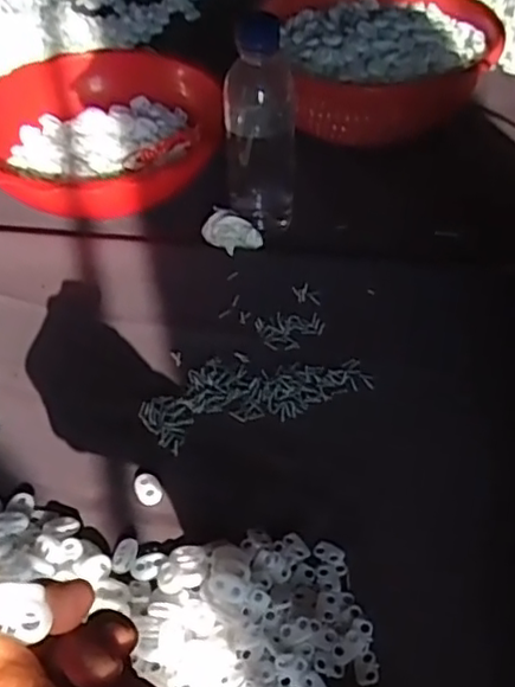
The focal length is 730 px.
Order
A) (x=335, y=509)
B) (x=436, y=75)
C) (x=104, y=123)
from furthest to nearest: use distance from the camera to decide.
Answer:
(x=104, y=123) → (x=436, y=75) → (x=335, y=509)

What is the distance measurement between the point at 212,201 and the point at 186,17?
46.1cm

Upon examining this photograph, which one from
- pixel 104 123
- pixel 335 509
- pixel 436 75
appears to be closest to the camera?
pixel 335 509

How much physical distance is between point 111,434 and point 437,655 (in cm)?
25.3

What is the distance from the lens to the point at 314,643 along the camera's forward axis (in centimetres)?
37.7

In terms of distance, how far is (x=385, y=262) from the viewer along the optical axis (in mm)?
609

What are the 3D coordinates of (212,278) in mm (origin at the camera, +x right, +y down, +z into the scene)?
(-36, -51, 608)

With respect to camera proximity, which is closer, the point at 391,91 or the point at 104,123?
the point at 391,91

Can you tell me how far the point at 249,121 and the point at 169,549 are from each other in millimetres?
354

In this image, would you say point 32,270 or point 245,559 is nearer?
point 245,559

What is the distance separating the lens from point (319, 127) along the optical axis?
0.727 meters

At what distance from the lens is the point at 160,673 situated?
1.222ft

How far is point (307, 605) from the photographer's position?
0.395 meters

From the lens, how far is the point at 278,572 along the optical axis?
1.344 feet

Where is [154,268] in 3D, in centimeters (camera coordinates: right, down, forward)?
(-8.3, -5.9, 60.6)

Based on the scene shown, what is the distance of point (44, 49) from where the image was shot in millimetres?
868

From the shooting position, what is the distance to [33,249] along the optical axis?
2.092 ft

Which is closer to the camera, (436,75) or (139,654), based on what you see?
(139,654)

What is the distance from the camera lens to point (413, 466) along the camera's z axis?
18.91 inches

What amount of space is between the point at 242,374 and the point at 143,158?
0.930 ft

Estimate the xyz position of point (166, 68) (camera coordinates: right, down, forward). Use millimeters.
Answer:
(-88, -267, 754)

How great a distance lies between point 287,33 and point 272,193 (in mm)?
205

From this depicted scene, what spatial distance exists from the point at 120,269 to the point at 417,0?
1.439ft
